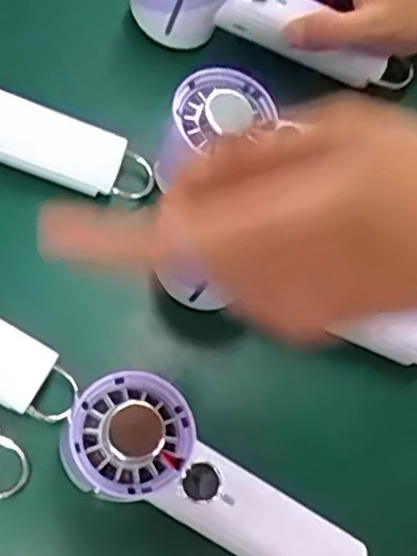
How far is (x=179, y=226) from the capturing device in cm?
24.3

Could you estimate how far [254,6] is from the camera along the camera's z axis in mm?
478

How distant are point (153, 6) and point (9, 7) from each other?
0.125m

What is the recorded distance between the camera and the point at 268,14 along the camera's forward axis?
1.574ft

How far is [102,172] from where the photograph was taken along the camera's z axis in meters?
0.435

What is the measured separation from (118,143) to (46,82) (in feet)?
0.606

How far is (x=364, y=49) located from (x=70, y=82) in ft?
0.835

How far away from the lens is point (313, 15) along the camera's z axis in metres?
0.469

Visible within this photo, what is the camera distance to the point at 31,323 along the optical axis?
387 mm

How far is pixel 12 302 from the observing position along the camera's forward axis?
39.0cm

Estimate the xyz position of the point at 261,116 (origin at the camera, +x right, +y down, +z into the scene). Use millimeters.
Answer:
(30, -94, 426)

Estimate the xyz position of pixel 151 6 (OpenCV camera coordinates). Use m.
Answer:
(-0.039, -0.176, 0.470)

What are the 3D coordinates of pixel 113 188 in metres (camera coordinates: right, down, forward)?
(-0.061, -0.055, 0.435)

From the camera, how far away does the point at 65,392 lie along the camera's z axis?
38.4cm

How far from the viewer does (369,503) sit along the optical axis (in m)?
0.417

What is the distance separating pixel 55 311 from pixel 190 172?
16.6cm
